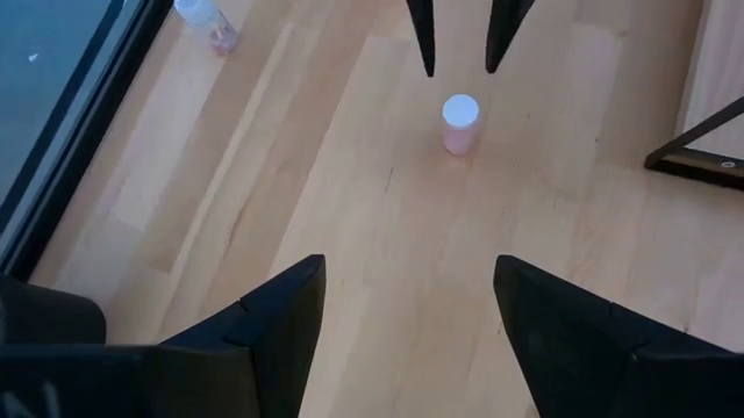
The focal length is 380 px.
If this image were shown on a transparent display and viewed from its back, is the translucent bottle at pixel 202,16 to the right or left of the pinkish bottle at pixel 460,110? right
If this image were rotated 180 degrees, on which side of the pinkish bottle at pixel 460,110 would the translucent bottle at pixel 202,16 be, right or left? right
